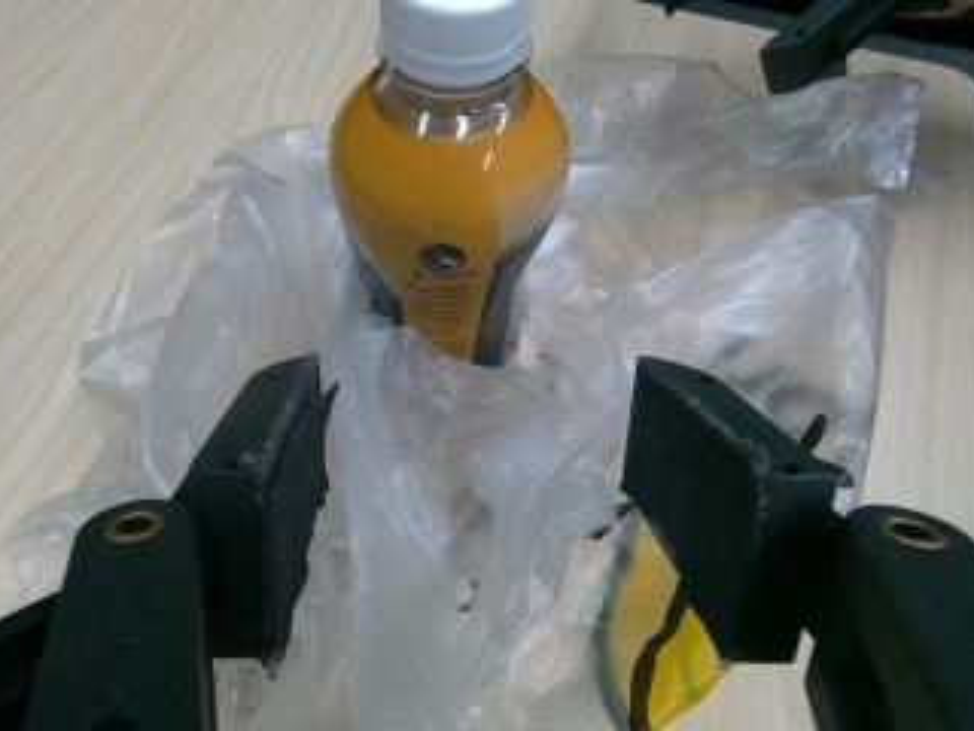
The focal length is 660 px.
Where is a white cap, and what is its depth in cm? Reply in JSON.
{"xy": [455, 41], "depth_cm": 12.4}
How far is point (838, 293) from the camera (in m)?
0.233
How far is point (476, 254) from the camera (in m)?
0.157
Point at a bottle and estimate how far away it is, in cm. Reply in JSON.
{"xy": [448, 135], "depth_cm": 14.1}
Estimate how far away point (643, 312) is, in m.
0.246
